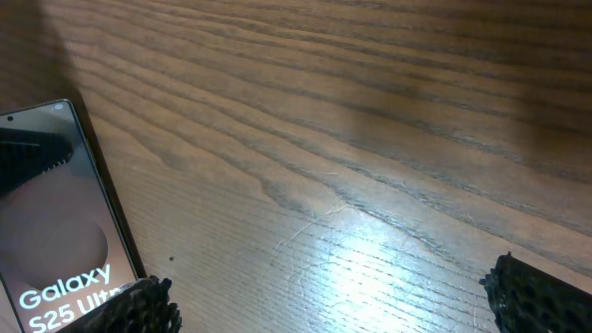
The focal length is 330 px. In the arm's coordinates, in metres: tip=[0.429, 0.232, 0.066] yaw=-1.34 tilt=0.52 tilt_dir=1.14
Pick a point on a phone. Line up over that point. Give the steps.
Phone: pixel (70, 257)
Spot straight below the gripper: (378, 233)
Error right in the picture ≈ -0.217 m
Error up in the picture ≈ -0.039 m
Picture right, in the arm's axes = (cos(yaw), sin(yaw)) = (cos(-1.34), sin(-1.34)) = (0.229, -0.973)
Picture up, in the arm's axes = (-sin(yaw), cos(yaw)) = (0.973, 0.229)
Move = error right × picture right + error up × picture up = -0.217 × (0.229, -0.973) + (-0.039) × (0.973, 0.229) = (-0.088, 0.202) m
Target = tip + move = (0.429, 0.232) + (-0.088, 0.202) = (0.341, 0.434) m
Distance to move = √((-0.088)² + 0.202²) = 0.220 m
Lined up already (within 0.02 m)? 0.220 ≥ 0.02, so no
